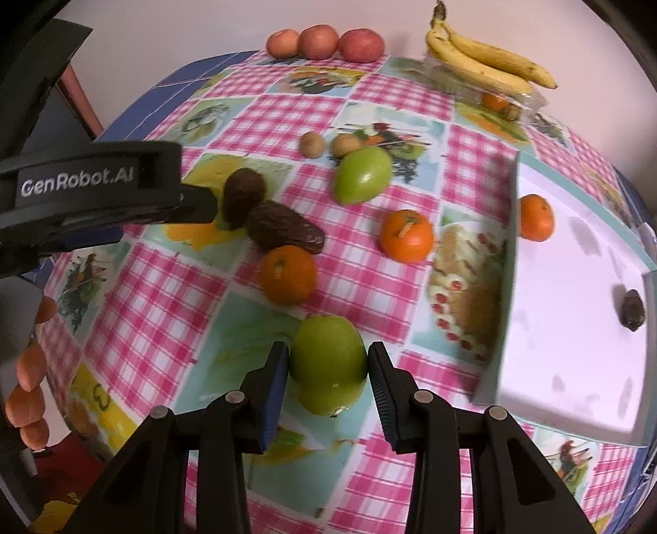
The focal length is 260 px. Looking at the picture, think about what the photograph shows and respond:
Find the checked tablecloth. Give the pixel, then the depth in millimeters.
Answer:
(360,280), 167 millimeters

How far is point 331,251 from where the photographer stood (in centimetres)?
17.7

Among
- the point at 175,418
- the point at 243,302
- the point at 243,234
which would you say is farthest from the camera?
the point at 243,234

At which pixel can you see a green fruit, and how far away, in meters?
(327, 372), 0.096 meters

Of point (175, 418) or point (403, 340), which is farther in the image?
point (403, 340)

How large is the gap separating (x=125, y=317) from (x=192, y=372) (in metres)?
0.09

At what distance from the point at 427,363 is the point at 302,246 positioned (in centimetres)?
10.7

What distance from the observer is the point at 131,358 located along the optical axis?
0.14 meters

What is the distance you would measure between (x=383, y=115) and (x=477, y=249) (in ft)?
0.58

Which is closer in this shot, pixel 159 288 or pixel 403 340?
pixel 403 340

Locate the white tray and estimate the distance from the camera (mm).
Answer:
[508,268], 142 mm

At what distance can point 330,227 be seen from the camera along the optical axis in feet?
0.61

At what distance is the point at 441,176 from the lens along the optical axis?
0.672 ft

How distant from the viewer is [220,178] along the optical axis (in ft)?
0.72

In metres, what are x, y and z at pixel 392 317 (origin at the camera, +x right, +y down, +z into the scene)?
(0.040, 0.032, 0.154)

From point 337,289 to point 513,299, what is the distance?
11.2cm

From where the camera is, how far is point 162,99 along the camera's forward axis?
0.36 meters

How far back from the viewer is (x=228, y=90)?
31.2cm

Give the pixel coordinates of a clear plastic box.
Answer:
[511, 102]

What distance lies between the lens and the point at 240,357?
147 mm

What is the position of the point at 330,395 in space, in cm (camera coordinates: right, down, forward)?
(0.1, 5.2, 9.5)
